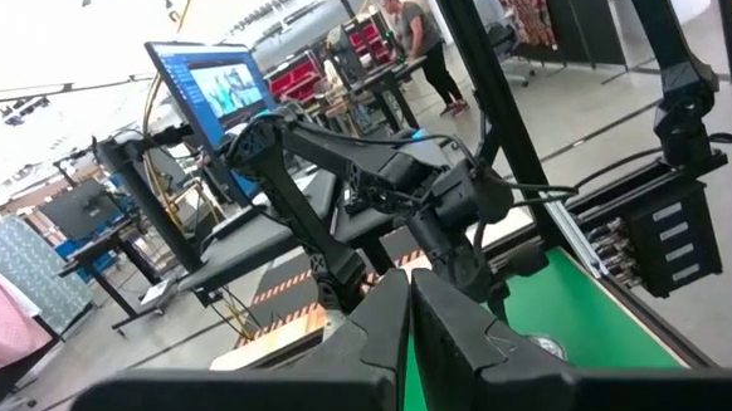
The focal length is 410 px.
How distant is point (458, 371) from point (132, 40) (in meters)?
4.751

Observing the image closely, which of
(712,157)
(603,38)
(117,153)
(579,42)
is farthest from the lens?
(579,42)

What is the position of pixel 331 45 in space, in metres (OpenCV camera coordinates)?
(-0.333, -1.538, 3.953)

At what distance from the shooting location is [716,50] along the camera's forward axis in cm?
272.4

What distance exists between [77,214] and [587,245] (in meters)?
4.653

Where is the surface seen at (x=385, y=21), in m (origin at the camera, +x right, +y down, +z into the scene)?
(0.198, -1.857, 4.143)

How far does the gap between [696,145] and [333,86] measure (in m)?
4.044

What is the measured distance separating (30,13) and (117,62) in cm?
85.7

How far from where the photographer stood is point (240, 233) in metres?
1.199

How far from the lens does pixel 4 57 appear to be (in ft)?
10.655

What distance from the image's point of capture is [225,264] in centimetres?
104.2

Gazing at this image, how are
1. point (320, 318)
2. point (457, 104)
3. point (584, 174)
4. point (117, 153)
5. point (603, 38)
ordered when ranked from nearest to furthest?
point (320, 318), point (117, 153), point (584, 174), point (603, 38), point (457, 104)

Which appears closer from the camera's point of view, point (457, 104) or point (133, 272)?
point (457, 104)

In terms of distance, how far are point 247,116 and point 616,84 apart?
10.535 feet

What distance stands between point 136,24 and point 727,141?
14.787ft

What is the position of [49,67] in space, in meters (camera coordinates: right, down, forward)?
(-2.746, -1.201, 3.565)

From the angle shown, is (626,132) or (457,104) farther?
(457,104)

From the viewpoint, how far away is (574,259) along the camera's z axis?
23.93 inches

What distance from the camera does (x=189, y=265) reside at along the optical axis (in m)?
1.105

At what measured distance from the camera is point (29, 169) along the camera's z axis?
4420 millimetres

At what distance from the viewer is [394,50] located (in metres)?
4.123

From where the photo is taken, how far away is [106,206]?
4135mm

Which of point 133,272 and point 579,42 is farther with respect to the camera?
point 133,272
